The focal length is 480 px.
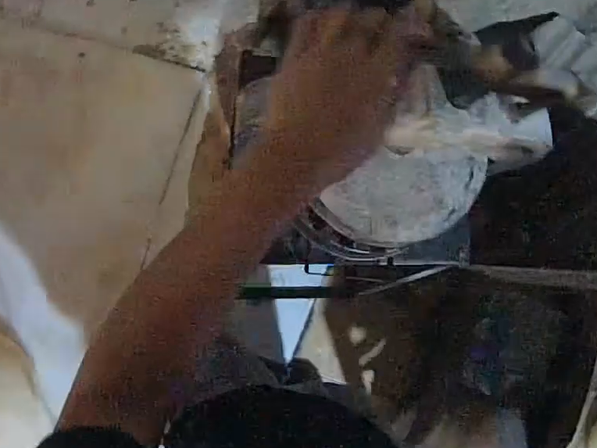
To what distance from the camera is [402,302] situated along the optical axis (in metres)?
1.383

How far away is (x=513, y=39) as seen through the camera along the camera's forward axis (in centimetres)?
123.2

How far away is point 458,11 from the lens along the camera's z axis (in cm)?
125.2

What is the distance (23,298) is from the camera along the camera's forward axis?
1.678 feet

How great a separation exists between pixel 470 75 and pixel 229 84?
29.5cm

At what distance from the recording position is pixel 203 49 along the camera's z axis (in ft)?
1.937

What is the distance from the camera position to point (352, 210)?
24.40 inches

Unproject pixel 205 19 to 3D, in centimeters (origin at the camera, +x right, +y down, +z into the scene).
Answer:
(-12.3, -27.1, 59.1)

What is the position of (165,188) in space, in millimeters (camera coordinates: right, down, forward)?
(-164, -43, 577)

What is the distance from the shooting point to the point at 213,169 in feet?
1.936

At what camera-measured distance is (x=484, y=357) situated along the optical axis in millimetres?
1183

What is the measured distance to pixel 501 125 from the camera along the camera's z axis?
52.2cm

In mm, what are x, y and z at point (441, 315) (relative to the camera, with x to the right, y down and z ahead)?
(400, 257, 1294)
